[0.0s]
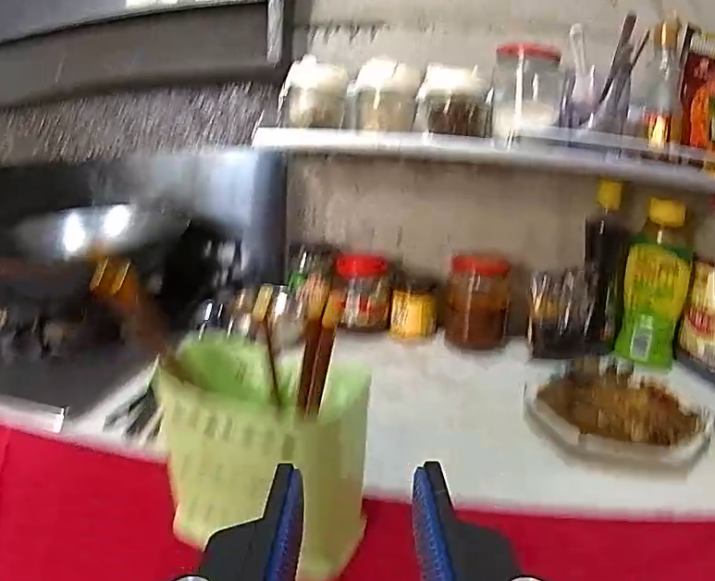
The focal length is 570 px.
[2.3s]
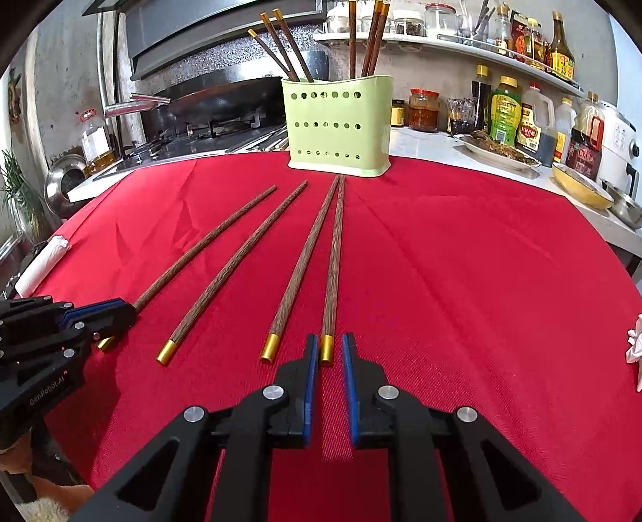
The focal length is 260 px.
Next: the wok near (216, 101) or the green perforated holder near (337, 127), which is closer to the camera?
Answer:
The closer one is the green perforated holder.
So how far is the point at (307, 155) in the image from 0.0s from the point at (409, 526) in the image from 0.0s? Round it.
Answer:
Straight line: 0.59 metres.
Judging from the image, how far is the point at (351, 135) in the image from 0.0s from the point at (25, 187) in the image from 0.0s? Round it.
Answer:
Straight line: 0.67 metres.
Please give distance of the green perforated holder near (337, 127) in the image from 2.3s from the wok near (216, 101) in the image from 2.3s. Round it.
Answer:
Looks like 0.43 metres.
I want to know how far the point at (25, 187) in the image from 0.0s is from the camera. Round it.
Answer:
Roughly 0.95 metres.
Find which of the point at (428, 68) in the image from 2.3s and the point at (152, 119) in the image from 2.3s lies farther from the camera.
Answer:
The farther one is the point at (152, 119) in the image from 2.3s.
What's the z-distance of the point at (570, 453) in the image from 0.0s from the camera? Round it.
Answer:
I'd estimate 0.54 metres.
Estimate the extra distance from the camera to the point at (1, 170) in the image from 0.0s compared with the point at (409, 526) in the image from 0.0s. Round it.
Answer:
The point at (1, 170) in the image from 0.0s is farther by 0.53 metres.
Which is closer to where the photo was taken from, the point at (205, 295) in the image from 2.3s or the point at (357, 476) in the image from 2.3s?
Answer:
Closer: the point at (357, 476) in the image from 2.3s
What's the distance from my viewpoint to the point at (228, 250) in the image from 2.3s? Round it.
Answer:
The depth is 0.21 metres.
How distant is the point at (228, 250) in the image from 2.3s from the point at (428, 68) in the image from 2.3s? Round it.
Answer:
roughly 0.80 metres
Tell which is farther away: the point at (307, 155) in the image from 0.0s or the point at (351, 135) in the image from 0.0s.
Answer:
The point at (307, 155) in the image from 0.0s is more distant.
